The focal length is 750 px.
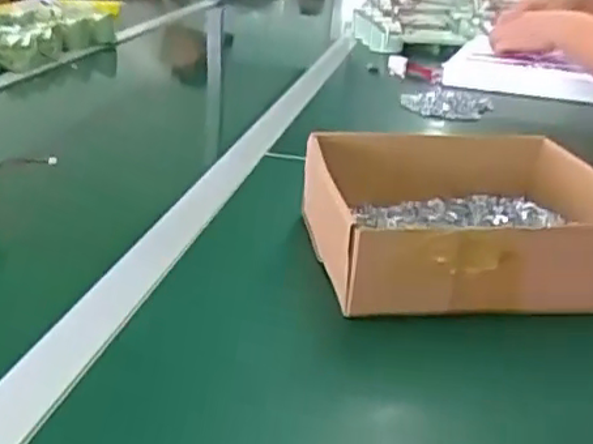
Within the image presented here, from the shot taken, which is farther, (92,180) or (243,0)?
(243,0)

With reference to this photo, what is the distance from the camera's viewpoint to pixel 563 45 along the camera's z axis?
1.14m

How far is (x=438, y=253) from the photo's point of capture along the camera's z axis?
0.49 metres

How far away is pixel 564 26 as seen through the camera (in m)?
1.11

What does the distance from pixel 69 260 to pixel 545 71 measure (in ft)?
5.17

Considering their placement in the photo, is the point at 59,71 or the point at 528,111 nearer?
the point at 528,111

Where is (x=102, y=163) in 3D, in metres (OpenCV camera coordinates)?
(-0.549, -0.165, 2.112)

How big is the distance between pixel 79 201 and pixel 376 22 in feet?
3.45

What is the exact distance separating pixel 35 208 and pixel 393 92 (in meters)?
1.24

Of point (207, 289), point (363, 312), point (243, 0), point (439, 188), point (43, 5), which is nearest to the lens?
point (363, 312)

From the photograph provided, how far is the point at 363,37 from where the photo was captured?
4.936ft

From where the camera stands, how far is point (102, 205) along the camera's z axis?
222.5 centimetres

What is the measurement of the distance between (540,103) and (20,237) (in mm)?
1505

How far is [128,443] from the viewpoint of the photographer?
52.6 cm

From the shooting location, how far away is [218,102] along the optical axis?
2.61 meters

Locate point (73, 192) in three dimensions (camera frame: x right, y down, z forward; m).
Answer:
(-0.628, -0.084, 2.092)

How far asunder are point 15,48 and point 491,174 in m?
0.87

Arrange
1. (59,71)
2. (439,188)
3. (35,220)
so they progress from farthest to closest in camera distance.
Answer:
1. (35,220)
2. (59,71)
3. (439,188)

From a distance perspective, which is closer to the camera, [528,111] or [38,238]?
[528,111]

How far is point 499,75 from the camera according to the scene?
1.18m

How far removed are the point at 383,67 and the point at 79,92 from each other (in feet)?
1.87

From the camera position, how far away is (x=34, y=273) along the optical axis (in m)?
2.19

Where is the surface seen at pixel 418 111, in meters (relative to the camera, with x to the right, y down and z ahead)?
(0.161, -0.146, 1.033)
